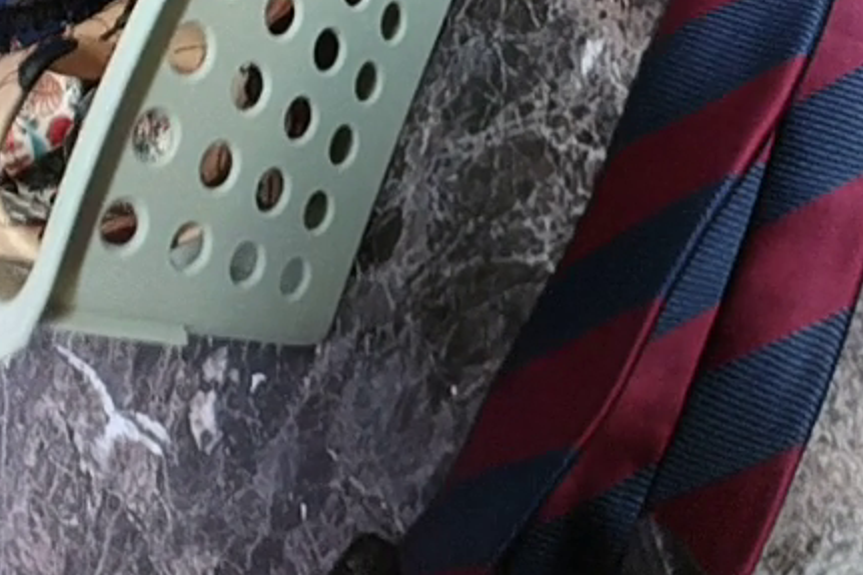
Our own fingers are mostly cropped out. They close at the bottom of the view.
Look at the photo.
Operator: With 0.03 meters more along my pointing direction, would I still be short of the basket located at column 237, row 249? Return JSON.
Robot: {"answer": true}
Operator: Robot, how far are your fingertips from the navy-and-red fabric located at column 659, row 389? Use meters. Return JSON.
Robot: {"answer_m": 0.043}
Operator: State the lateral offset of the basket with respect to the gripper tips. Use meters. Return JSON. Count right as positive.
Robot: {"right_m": -0.052}
